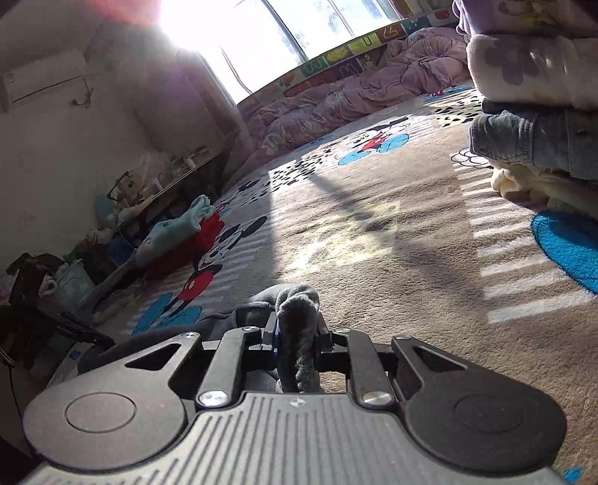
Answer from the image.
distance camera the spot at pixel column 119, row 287 65.5cm.
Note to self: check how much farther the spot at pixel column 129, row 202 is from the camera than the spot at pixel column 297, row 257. 136.1cm.
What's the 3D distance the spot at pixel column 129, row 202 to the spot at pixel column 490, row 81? 207.4cm.
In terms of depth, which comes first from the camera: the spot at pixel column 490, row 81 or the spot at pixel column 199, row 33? The spot at pixel column 490, row 81.
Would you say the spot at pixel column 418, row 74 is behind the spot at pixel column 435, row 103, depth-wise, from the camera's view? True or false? True.
